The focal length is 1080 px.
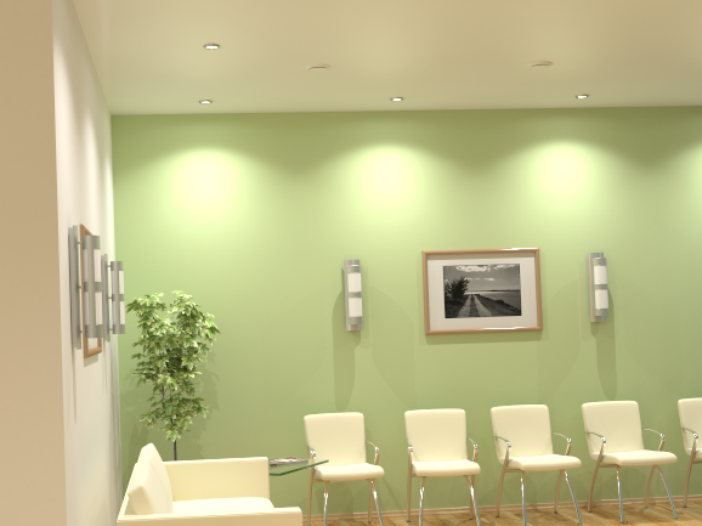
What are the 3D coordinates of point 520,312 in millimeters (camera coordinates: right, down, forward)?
(1408, 417, 9085)

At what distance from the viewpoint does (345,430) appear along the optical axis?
28.3 ft

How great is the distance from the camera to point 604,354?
9.18m

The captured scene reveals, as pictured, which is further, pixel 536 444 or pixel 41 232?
pixel 536 444

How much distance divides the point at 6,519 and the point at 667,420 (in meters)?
6.32

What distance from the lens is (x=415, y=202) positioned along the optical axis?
354 inches

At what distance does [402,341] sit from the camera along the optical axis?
8919 mm

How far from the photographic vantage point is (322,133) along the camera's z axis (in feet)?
29.2

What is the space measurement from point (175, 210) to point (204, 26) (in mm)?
2725

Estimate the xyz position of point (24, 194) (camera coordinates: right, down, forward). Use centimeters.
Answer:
(-139, -29, 452)

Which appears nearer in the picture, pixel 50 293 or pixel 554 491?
pixel 50 293

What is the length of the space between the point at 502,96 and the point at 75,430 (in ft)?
16.0

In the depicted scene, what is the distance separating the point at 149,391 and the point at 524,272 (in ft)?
10.7

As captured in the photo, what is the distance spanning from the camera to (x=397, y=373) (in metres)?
8.90

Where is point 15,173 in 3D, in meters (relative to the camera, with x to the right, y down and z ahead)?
(-1.43, -0.38, 4.53)

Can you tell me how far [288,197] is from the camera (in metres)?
8.84

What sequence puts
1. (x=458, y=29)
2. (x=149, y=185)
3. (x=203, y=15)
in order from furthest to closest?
(x=149, y=185), (x=458, y=29), (x=203, y=15)

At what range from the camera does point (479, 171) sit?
9102 mm

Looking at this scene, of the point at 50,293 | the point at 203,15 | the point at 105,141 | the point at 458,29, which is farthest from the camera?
the point at 105,141

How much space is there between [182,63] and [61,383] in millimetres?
3140

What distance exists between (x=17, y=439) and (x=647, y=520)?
219 inches

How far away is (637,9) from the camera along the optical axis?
6310 mm

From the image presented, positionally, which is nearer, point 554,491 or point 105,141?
point 105,141
